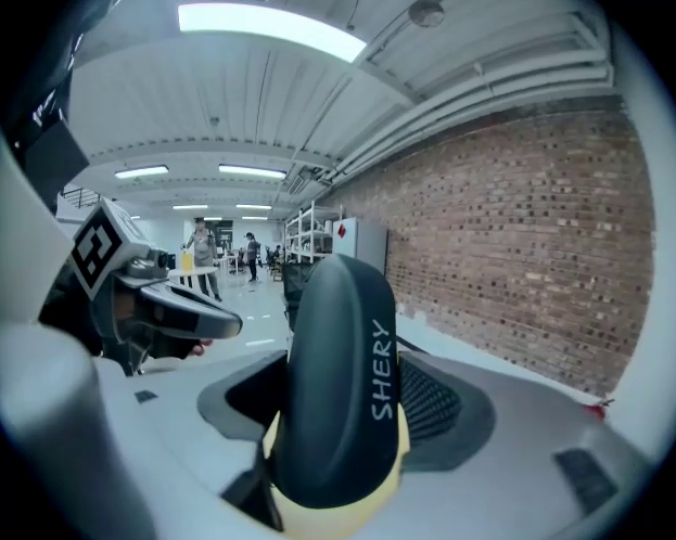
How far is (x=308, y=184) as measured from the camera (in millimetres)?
3360

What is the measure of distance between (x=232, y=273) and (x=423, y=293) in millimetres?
6036

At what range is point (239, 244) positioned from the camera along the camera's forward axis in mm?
4835

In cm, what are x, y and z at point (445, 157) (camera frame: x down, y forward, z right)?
(-113.9, 126.7, 107.4)

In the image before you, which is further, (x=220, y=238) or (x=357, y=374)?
(x=220, y=238)

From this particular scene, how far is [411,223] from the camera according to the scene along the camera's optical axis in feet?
5.731

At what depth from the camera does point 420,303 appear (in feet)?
5.529

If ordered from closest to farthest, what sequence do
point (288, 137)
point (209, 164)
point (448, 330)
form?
point (448, 330) < point (288, 137) < point (209, 164)

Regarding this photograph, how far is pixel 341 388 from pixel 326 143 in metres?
2.988

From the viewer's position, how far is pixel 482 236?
3.557 ft

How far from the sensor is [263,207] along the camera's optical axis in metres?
4.378

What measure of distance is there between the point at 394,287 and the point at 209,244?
334.0 cm

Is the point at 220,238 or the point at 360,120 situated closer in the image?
the point at 360,120

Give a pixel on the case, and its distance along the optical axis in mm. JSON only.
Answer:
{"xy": [331, 391], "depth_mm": 73}

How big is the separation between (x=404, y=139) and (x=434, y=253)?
134.1 centimetres

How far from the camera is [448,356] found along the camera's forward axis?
4.432 feet

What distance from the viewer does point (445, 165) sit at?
1.287 m

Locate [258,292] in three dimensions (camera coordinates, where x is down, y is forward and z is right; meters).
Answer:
(0.536, 3.724, -1.913)
